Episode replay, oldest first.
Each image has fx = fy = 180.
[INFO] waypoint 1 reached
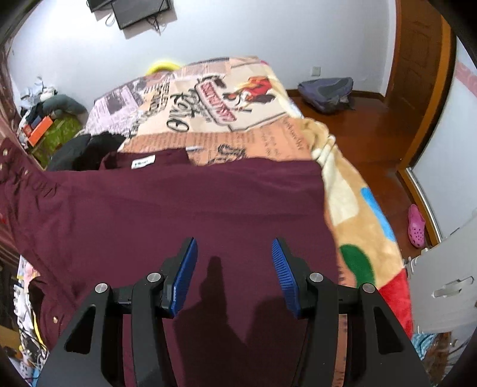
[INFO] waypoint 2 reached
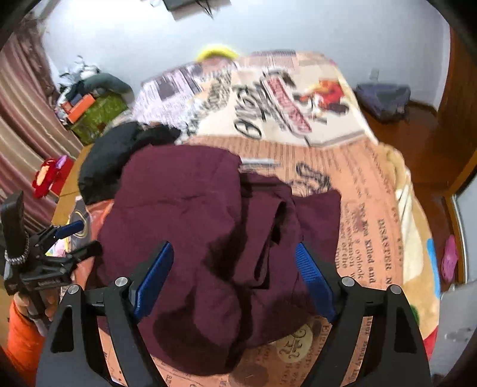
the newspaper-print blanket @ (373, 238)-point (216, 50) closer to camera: newspaper-print blanket @ (373, 238)
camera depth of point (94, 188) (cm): 35.4
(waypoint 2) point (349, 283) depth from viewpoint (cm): 6.4
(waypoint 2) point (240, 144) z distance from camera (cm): 33.5
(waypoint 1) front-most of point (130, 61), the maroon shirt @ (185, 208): maroon shirt @ (185, 208)
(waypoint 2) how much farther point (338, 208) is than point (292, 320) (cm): 6.7
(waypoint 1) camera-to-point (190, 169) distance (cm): 19.8
